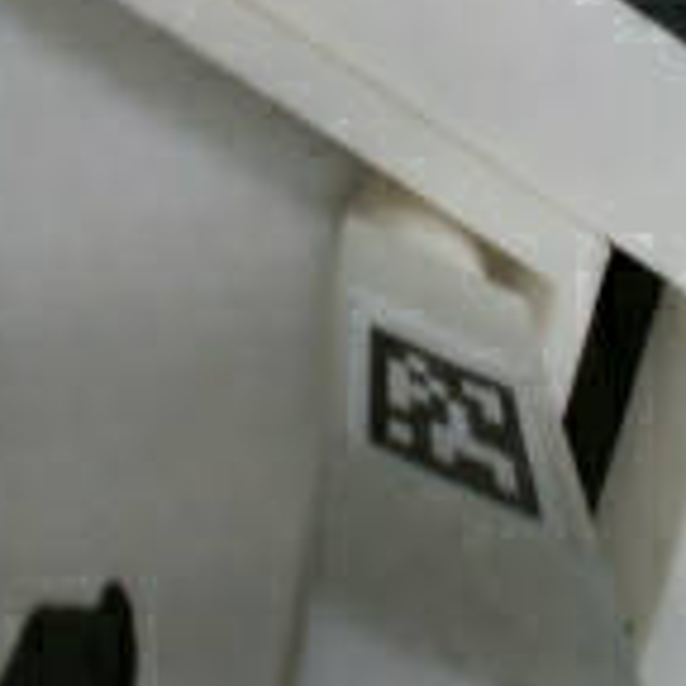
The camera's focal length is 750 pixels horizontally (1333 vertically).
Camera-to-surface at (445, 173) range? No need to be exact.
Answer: 5 inches
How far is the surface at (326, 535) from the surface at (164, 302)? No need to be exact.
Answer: 4 inches
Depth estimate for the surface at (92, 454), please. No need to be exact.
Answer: 6 inches
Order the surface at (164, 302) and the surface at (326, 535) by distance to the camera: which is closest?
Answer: The surface at (326, 535)
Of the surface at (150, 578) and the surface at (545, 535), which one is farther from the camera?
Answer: The surface at (150, 578)
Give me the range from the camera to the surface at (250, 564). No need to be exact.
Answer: 7 inches
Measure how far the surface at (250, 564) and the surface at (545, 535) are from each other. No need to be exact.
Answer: 4 inches
